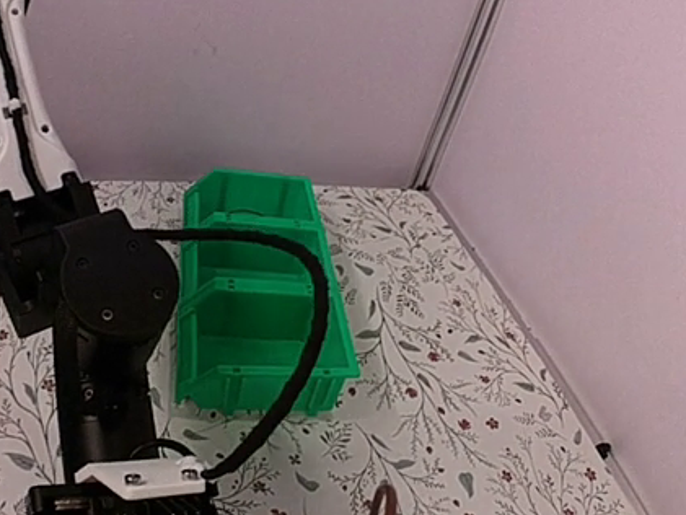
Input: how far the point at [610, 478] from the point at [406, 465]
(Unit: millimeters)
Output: 280 mm
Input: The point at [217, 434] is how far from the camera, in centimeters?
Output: 53.1 cm
